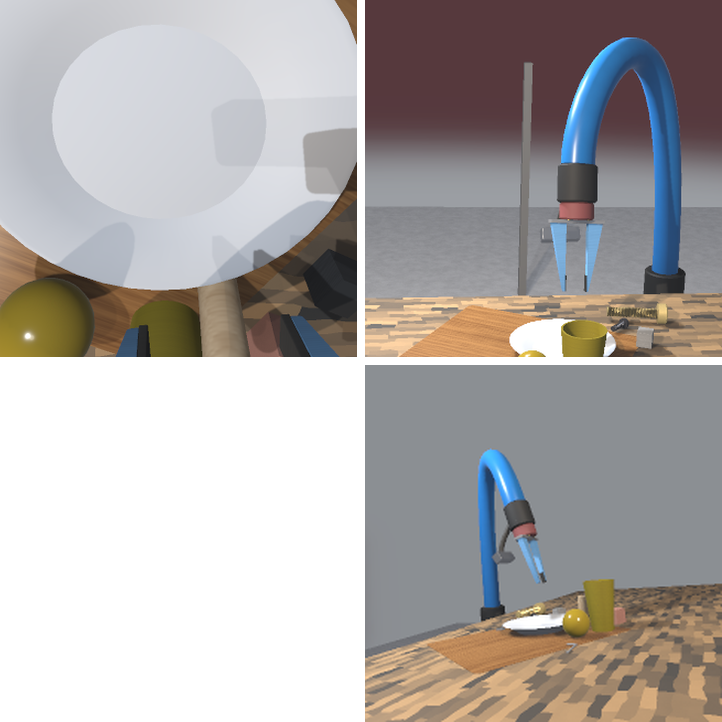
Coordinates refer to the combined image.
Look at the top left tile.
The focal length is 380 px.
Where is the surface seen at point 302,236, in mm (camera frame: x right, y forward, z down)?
(65, 197, 30)

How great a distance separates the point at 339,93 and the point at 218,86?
0.167ft

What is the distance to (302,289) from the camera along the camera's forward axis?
0.25m

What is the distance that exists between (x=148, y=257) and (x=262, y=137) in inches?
3.61

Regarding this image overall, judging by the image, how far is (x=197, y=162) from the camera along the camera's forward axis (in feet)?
0.63

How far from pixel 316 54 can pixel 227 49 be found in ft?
0.12

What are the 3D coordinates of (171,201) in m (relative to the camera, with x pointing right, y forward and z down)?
(-0.004, 0.204, 0.013)

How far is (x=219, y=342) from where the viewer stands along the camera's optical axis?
0.19m

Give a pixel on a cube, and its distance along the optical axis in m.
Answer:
(338, 284), 0.212 m

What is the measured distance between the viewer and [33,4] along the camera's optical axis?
0.14 metres

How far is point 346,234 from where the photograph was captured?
8.86 inches

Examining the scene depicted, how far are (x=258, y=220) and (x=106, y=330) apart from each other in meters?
0.14

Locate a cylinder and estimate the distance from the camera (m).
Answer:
(222, 321), 0.197 m

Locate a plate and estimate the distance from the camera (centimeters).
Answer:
(155, 130), 18.1 centimeters

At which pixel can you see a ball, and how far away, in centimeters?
[44, 321], 19.9 centimeters

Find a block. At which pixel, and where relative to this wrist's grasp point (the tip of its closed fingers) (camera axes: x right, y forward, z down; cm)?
[265, 337], offset (4.9, 15.9, 6.7)

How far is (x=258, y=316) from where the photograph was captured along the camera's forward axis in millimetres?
266

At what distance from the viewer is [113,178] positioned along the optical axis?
19.6 centimetres

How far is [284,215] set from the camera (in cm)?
19.6
